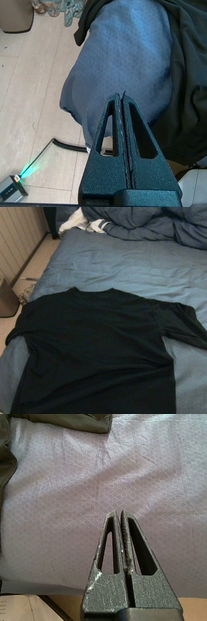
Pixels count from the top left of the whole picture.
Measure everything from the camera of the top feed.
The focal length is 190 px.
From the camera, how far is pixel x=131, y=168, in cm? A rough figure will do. Somewhere near 8 centimetres.
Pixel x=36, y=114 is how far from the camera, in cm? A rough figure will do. I'd estimate 98 centimetres.
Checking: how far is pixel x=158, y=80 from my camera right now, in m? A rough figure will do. 0.28 metres, roughly.
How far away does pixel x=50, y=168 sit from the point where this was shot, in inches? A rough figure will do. Around 34 inches.
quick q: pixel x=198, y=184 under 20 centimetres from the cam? Nope.
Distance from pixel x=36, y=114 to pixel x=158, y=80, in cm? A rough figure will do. The distance is about 83 centimetres.
